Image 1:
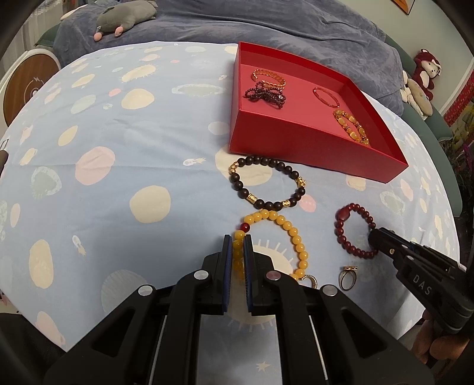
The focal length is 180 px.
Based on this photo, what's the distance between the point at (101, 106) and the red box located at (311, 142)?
Roughly 26.2cm
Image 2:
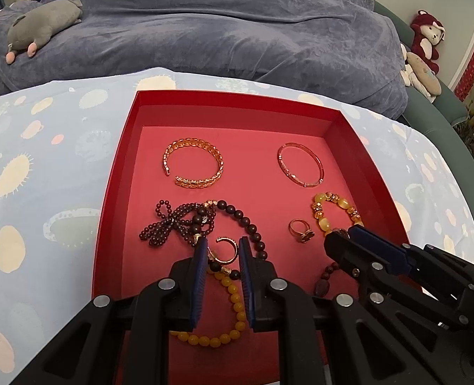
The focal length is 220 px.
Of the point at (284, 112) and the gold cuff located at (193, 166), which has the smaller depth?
The gold cuff located at (193, 166)
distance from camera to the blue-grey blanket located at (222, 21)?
Roughly 67.6cm
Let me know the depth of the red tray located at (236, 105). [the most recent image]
Roughly 22.0cm
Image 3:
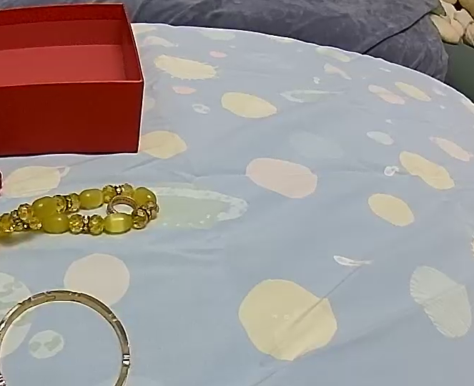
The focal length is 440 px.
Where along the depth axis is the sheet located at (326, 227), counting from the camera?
Roughly 25.4cm
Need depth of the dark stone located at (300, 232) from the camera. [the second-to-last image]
Roughly 18.3cm
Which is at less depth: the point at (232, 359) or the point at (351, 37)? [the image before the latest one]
The point at (232, 359)
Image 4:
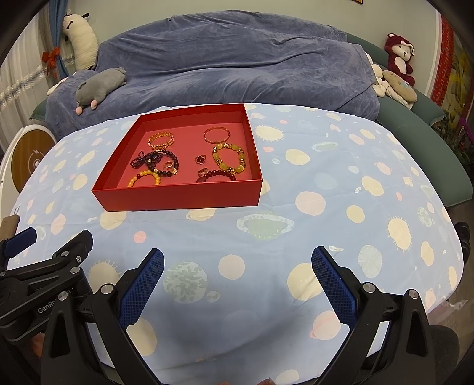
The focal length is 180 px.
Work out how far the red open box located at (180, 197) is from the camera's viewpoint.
Roughly 22.4cm
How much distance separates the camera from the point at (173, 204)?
Roughly 23.4cm
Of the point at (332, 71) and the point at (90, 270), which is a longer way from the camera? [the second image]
The point at (332, 71)
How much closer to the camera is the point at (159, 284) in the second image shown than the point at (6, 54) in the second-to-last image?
33.1cm
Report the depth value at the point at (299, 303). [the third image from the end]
Roughly 6.8cm
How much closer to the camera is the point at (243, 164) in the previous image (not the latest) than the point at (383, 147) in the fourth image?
8.1cm
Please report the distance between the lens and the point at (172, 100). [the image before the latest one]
Roughly 35.3cm
